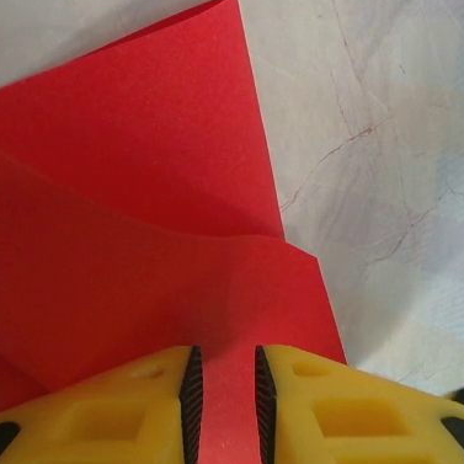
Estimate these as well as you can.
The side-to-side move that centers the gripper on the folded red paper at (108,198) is 2 centimetres left.
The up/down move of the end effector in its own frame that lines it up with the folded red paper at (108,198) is 4 centimetres up.
